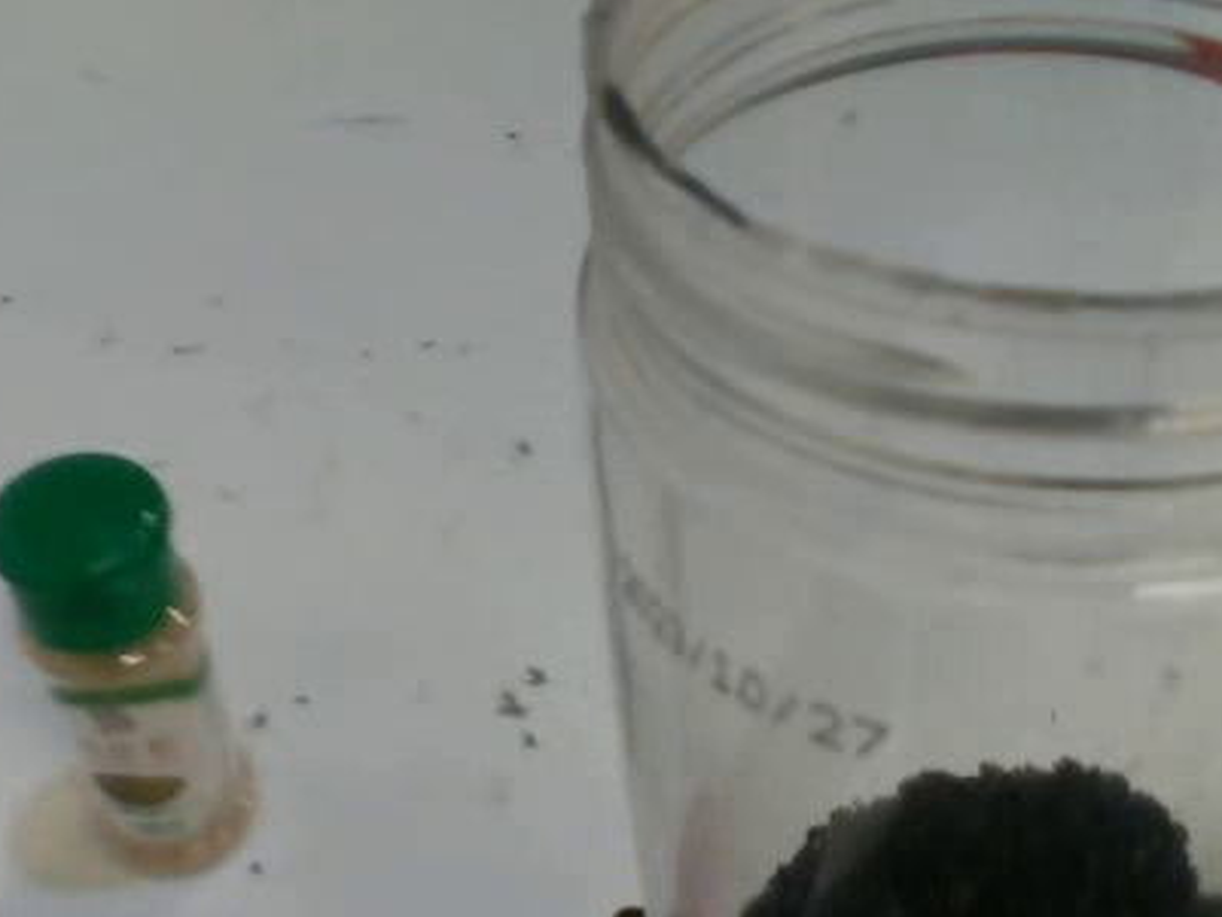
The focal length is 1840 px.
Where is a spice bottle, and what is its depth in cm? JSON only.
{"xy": [77, 528], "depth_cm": 35.9}
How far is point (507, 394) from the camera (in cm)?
52.7
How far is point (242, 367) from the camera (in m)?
0.54
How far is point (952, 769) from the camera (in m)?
0.13
